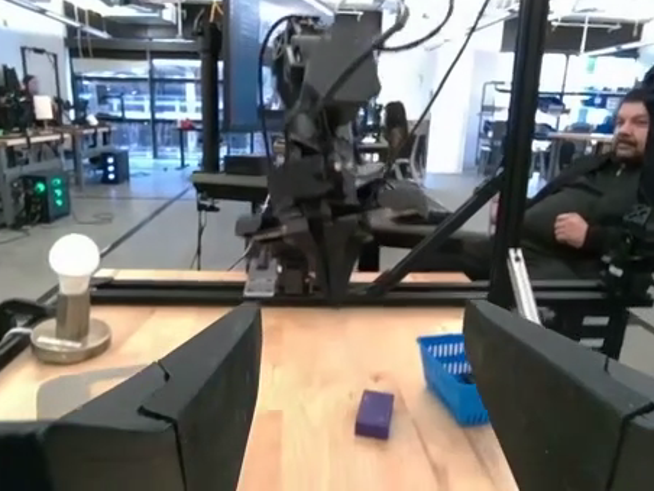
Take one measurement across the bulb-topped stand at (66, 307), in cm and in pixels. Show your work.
Actual span ≈ 15.6 cm
Endpoints: (57, 240), (74, 362)
Apparent span = sqrt((74 - 57)^2 + (362 - 240)^2) = 123 px
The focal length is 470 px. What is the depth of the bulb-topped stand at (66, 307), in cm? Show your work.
Distance = focal length * actual span / apparent span = 470 * 15.6 / 123 = 59.6 cm
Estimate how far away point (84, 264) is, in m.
0.593
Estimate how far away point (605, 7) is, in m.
5.104
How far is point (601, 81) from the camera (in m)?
5.393
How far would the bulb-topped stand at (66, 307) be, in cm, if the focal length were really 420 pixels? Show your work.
Distance = focal length * actual span / apparent span = 420 * 15.6 / 123 = 53.3 cm
